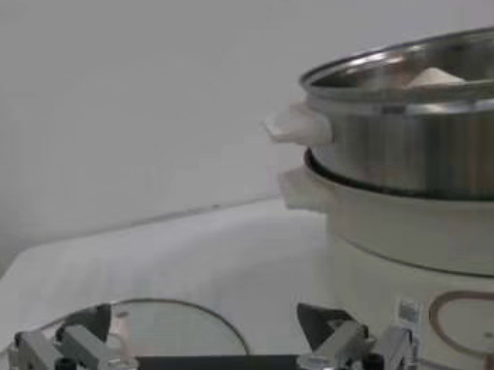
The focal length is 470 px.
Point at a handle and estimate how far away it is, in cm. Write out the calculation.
Pixel: (294, 126)
Edges: (264, 124), (330, 124)
Size in the image = 330 − 264 = 66 px
Actual size ≈ 5.4 cm
Depth = focal length × actual size ÷ size in the image = 470 × 5.4 ÷ 66 = 38.5 cm
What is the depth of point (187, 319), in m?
0.48
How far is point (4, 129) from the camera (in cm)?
71.9
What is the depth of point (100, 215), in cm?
77.0
